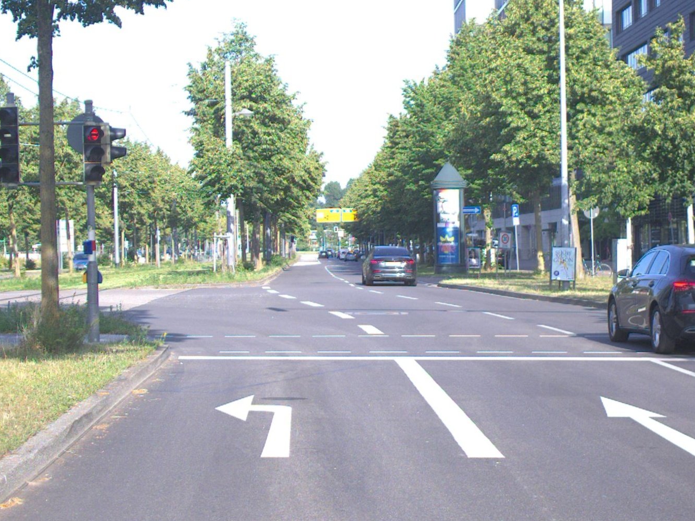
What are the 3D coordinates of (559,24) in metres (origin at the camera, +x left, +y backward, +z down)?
(-6.77, -57.11, -7.48)

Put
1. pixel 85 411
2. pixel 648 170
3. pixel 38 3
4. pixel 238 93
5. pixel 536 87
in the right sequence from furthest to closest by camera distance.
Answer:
pixel 238 93, pixel 536 87, pixel 648 170, pixel 38 3, pixel 85 411

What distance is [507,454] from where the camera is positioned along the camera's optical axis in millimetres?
12611

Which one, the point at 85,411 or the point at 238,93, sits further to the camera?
the point at 238,93

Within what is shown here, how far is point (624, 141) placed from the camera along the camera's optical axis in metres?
49.0

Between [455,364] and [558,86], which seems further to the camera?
[558,86]

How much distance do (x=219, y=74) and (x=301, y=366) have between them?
57.2 m

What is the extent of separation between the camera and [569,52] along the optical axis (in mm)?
56271

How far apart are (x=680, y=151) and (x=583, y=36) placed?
16692 millimetres

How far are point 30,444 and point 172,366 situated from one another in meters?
8.64

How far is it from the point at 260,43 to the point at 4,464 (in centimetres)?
6884

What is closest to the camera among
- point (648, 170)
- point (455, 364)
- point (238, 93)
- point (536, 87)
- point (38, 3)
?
point (455, 364)

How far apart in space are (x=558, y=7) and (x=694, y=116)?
17.9 m

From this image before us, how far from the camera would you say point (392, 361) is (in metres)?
22.1

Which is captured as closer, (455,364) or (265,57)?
(455,364)

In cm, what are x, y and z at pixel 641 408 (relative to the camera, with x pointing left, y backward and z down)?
(-266, -1616, 133)

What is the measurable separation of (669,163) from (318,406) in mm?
25653

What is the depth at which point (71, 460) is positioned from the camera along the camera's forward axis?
1194 centimetres

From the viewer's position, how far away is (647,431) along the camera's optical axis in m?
14.1

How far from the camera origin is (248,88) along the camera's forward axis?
76.6 m

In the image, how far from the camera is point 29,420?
13.1m

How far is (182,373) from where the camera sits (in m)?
19.8

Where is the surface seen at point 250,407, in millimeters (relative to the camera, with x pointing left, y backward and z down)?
(857, -15804, 1297)
